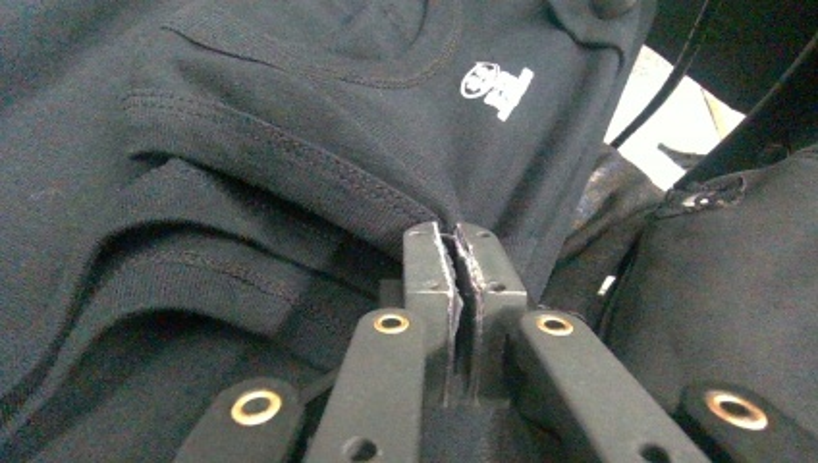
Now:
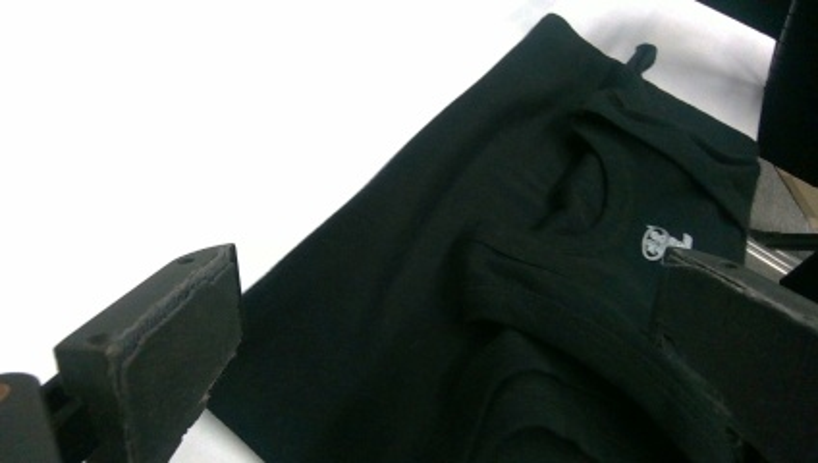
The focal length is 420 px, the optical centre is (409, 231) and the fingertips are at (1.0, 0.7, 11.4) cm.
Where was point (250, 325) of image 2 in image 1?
out of view
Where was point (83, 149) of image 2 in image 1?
out of view
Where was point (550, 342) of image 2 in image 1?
[247, 182]
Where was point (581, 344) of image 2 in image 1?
[299, 186]
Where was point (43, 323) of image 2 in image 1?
out of view
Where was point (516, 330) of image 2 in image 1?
[199, 168]
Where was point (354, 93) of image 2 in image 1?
out of view
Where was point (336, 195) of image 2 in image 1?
out of view
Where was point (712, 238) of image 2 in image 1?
[558, 73]
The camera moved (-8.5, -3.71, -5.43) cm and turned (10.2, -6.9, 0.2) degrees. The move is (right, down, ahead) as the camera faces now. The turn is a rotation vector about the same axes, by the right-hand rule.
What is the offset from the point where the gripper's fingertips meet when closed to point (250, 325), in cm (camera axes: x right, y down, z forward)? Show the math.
Match in image 1: out of view, so can't triangulate
Depth by eye ~ 16.6 cm
Right of the camera = (x - centre x) * depth / focal length = (250 - 409) * 16.6 / 420 = -6.3 cm
Down from the camera = (y - centre y) * depth / focal length = (325 - 231) * 16.6 / 420 = 3.7 cm
Offset = (right, down, depth) - fingertips = (-6.3, 3.7, 16.6) - (1.0, 0.7, 11.4) = (-7.3, 3.0, 5.2) cm
Is that point where the fingertips would close? no
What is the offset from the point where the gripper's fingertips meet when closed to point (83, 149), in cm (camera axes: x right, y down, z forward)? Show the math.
Match in image 1: out of view, so can't triangulate
Depth by eye ~ 19.7 cm
Right of the camera = (x - centre x) * depth / focal length = (83 - 409) * 19.7 / 420 = -15.3 cm
Down from the camera = (y - centre y) * depth / focal length = (149 - 231) * 19.7 / 420 = -3.8 cm
Offset = (right, down, depth) - fingertips = (-15.3, -3.8, 19.7) - (1.0, 0.7, 11.4) = (-16.3, -4.5, 8.3) cm
Is that point where the fingertips would close? no
